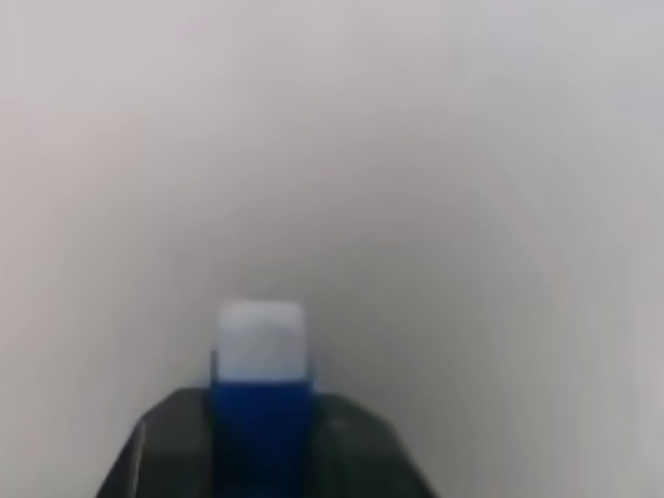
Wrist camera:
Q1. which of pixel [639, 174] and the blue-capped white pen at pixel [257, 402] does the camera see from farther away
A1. Pixel [639, 174].

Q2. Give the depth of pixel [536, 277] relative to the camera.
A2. 15.0 centimetres.

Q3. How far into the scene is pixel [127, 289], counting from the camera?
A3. 14.0 centimetres.

